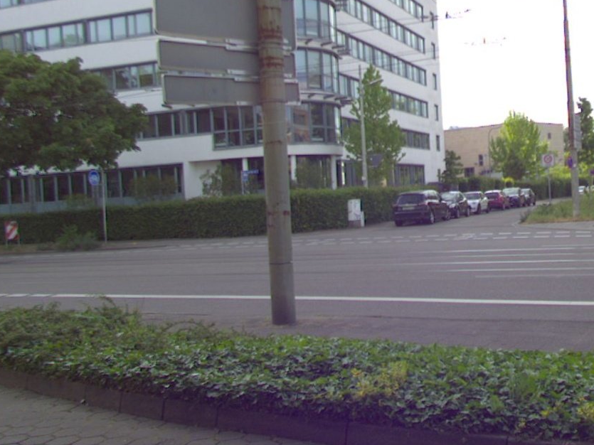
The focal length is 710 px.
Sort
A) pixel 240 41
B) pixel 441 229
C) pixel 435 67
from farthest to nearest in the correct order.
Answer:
pixel 435 67
pixel 441 229
pixel 240 41

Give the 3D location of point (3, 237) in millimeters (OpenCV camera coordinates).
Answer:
(-14893, 730, 40215)

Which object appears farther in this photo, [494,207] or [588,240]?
[494,207]

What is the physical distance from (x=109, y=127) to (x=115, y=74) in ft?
52.2

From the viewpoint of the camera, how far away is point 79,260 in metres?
27.4

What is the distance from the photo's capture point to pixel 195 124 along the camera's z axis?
145ft

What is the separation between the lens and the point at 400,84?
62.3m

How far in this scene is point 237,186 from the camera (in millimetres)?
39483

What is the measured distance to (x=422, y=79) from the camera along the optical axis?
6874cm

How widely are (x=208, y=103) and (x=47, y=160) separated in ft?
80.9

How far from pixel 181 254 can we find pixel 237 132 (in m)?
17.2

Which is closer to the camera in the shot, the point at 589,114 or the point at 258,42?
the point at 258,42

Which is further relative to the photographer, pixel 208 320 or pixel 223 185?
pixel 223 185

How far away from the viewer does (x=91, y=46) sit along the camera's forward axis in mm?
47420

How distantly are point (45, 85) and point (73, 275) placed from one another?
1381 centimetres

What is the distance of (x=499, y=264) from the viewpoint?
15658 millimetres

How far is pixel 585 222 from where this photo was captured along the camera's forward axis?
92.5ft

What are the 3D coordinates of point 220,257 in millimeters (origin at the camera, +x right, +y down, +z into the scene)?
(-2398, 1104, 24038)

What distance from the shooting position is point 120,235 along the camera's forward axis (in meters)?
36.6

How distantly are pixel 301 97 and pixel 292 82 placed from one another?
286 millimetres

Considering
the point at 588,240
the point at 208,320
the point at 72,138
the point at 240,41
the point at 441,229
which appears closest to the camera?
the point at 240,41

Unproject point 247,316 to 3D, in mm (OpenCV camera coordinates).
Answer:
(-683, 1362, 10912)

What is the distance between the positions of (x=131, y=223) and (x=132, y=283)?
62.7 feet
